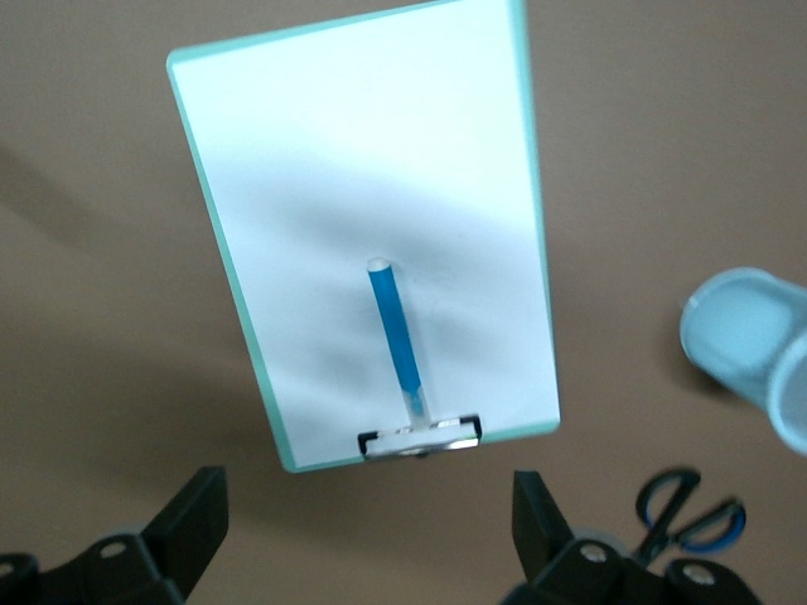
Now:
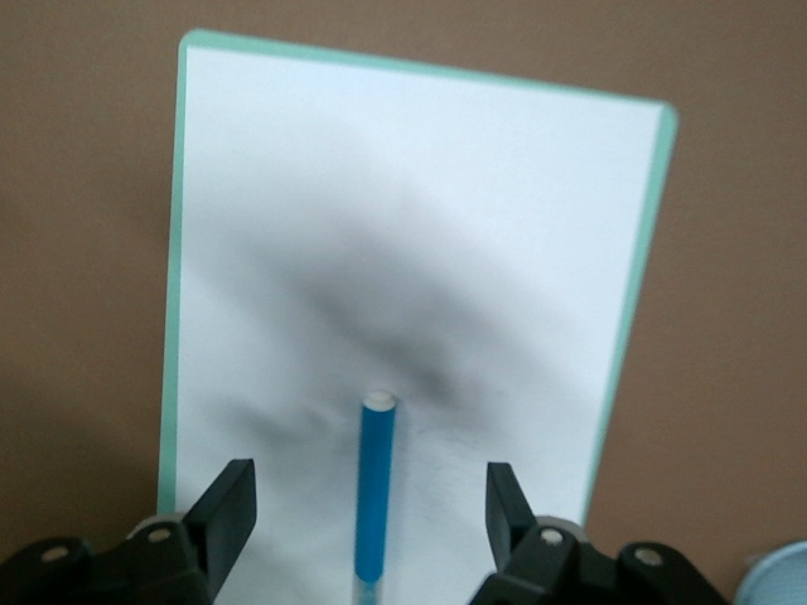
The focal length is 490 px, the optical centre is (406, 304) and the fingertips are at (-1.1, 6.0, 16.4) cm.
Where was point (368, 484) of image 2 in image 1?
[390, 323]
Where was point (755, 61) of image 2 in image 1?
out of view
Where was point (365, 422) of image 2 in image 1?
[373, 282]
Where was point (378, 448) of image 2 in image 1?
[388, 297]
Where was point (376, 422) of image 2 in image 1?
[380, 279]
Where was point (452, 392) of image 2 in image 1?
[426, 246]
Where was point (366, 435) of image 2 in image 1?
[377, 290]
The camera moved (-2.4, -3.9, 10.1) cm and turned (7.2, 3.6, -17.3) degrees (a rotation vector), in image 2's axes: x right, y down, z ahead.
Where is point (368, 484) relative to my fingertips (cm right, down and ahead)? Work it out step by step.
Match in image 1: (390, 323)
Lens distortion: small
Corrected for the turn = (390, 323) rotated by (-7.2, -3.6, 17.3) degrees = (345, 374)
Shift in y = 374 − 484 = -110 px
Pixels from centre = 374 − 304 = 70 px
Depth = (focal length × move down − pixels from centre × move ahead) ÷ shift = (490 × (-3.9) − 70 × 10.1) ÷ (-110) = (-1911 − 707) ÷ (-110) = -2618 ÷ (-110) = 23.8 cm
Right of the camera = (x − centre x) × depth ÷ focal length = (368 − 406) × 23.8 ÷ 490 = -1.8 cm
Down from the camera = (y − centre y) × depth ÷ focal length = (484 − 304) × 23.8 ÷ 490 = 8.7 cm
From the fingertips = (right, down, depth) − fingertips = (-1.8, 8.7, 23.8) − (-1.1, 6.0, 16.4) = (-0.7, 2.7, 7.4) cm
Between the fingers? no
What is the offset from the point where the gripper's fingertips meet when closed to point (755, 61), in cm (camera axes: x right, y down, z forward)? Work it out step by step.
Match in image 1: out of view, so can't triangulate
Depth ≈ 21.5 cm
Right of the camera ≈ 15.5 cm
Down from the camera ≈ -10.8 cm
From the fingertips = (right, down, depth) − fingertips = (15.5, -10.8, 21.5) − (-1.1, 6.0, 16.4) = (16.6, -16.8, 5.1) cm
Between the fingers? no
